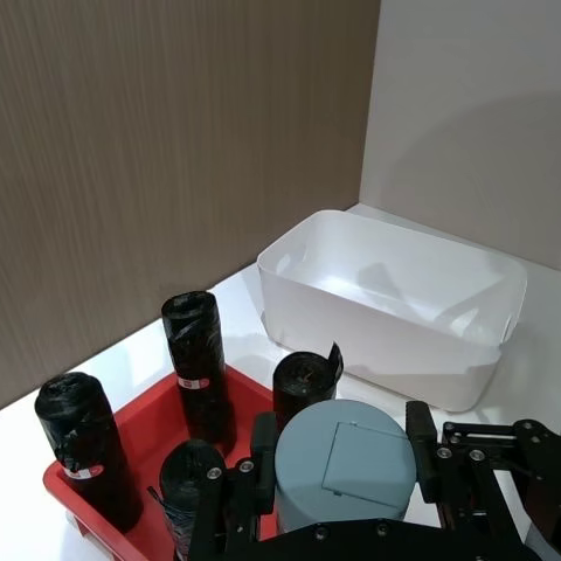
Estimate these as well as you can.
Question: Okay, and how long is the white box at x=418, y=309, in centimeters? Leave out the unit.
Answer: 33.1

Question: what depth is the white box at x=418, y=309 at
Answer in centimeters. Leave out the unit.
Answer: 67.0

